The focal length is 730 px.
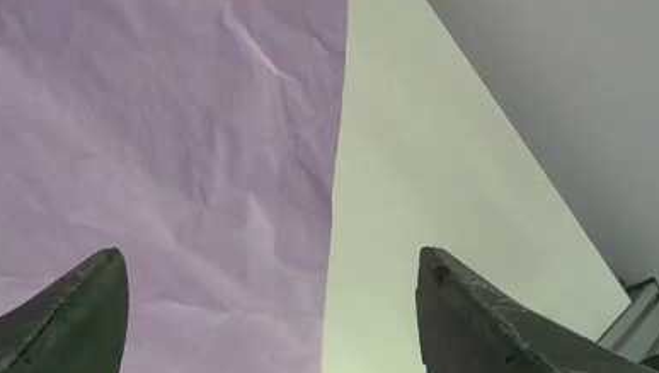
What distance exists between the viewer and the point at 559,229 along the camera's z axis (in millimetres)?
772

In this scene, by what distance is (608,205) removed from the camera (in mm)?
839

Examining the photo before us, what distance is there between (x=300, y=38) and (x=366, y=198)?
231 millimetres

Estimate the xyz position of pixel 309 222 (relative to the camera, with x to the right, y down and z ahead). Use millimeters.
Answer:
(-14, 22, 455)

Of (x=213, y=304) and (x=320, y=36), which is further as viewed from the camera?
(x=213, y=304)

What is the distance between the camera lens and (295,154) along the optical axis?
1.424 ft

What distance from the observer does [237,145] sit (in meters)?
0.438

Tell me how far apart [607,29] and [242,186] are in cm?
51.6

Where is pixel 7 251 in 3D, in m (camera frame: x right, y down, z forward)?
(-0.176, 0.035, 0.388)

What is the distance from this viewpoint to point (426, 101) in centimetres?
73.7

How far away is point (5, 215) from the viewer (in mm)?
396

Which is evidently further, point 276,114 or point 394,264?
point 394,264

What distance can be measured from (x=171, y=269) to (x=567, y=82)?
55.5 cm

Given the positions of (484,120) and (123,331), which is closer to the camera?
(123,331)

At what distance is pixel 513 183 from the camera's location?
762mm

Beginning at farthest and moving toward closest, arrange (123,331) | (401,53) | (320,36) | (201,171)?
1. (401,53)
2. (201,171)
3. (320,36)
4. (123,331)

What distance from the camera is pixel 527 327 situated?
0.335ft

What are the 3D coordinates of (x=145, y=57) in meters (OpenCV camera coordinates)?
(-0.108, -0.076, 0.421)

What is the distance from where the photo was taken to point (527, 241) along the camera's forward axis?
2.368ft

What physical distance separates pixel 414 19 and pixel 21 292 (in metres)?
0.550

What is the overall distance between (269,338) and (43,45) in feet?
0.750

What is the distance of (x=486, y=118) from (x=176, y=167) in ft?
1.440

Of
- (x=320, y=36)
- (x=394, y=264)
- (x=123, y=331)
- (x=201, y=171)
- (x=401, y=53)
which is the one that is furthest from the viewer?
(x=401, y=53)
